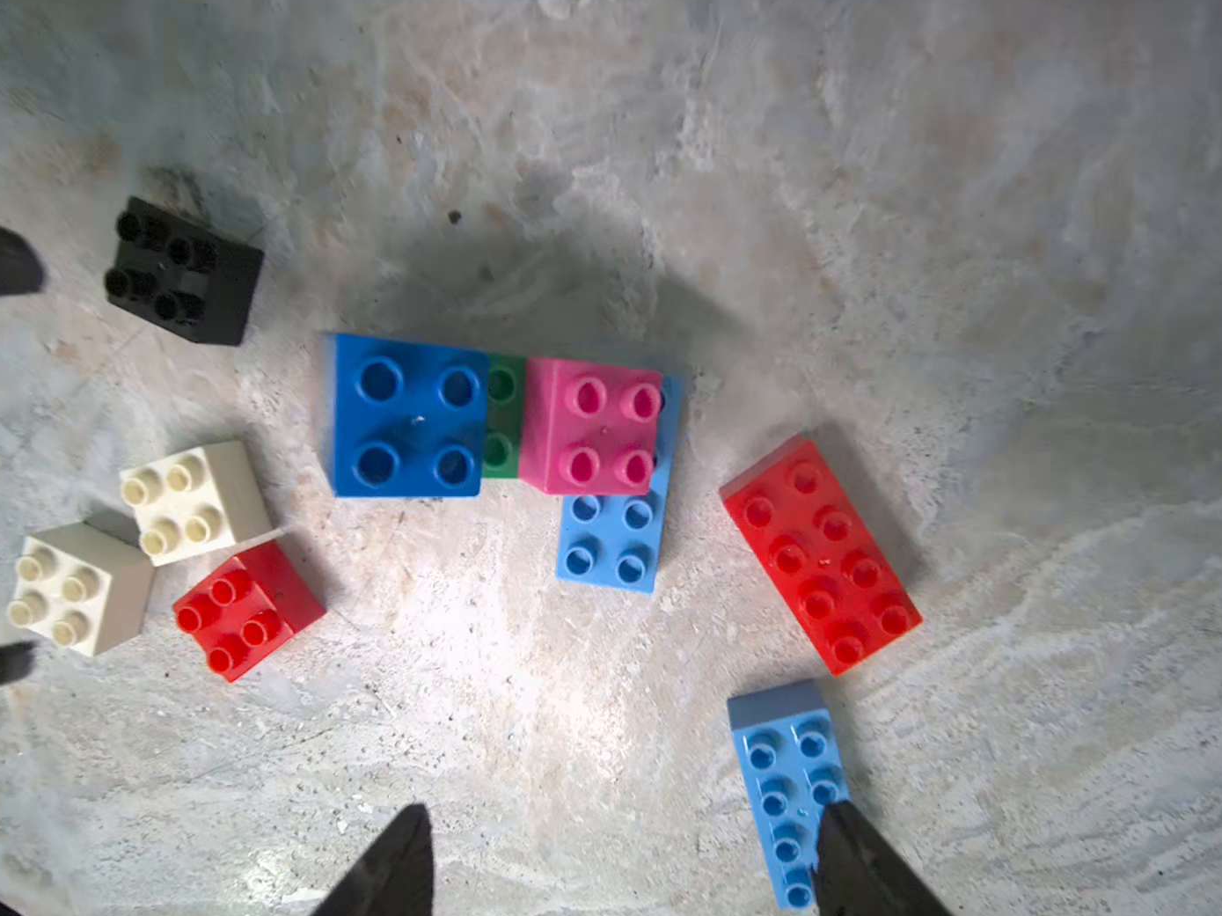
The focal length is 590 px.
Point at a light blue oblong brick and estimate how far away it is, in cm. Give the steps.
Location: (784, 782)
Edge pixels: (751, 808), (847, 783)
Size in the image = sqrt((847 - 751)^2 + (808 - 783)^2) = 99 px
Physical size ≈ 3.1 cm
Distance from the camera = focal length * physical size / size in the image = 590 * 3.1 / 99 = 18.5 cm
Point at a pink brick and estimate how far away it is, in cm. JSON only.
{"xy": [593, 423], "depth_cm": 15.5}
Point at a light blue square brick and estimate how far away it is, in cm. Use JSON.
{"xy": [611, 544], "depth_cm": 18.1}
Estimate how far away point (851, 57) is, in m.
0.173
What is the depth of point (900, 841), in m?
0.211
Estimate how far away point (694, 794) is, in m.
0.215
